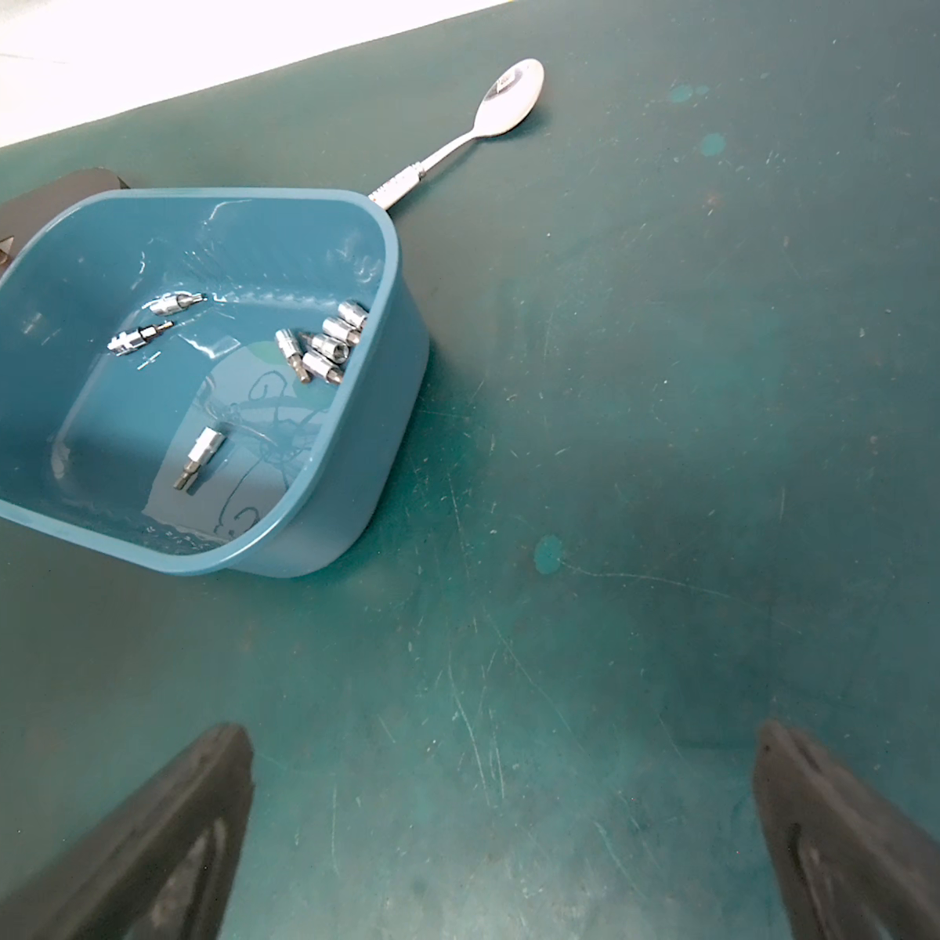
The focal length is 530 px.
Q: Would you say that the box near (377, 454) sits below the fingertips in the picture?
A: No.
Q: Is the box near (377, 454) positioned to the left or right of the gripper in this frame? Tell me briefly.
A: For the box, it's left.
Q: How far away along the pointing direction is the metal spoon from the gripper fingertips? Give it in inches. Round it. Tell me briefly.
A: About 13 inches.
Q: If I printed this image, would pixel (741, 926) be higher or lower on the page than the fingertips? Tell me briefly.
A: Pixel (741, 926) is lower in the image.
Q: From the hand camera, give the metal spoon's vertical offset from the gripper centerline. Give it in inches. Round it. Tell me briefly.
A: Approximately 5 inches up.
